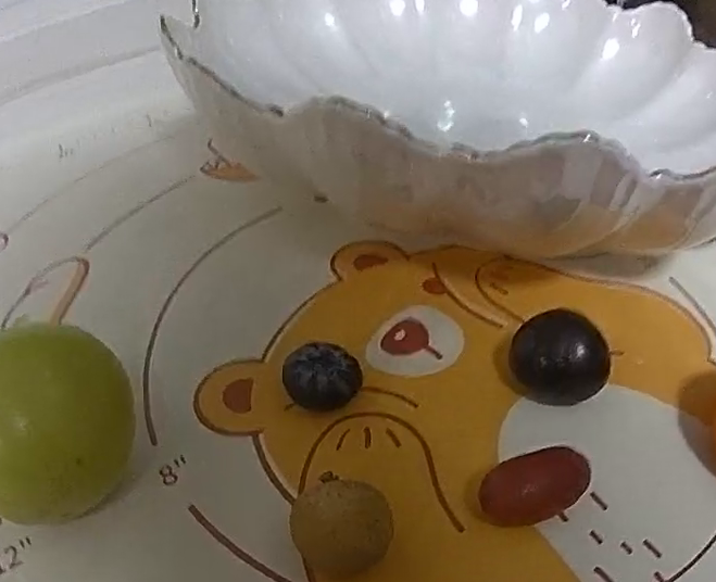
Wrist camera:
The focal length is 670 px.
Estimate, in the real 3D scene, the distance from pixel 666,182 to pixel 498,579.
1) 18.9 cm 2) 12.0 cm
2)

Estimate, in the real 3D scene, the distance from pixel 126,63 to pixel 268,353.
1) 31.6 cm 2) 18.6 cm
1)

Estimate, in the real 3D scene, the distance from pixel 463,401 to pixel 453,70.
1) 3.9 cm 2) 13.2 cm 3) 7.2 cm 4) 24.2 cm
4)

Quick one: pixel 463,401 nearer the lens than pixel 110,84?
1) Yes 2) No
1)

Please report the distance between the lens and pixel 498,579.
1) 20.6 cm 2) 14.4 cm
2)

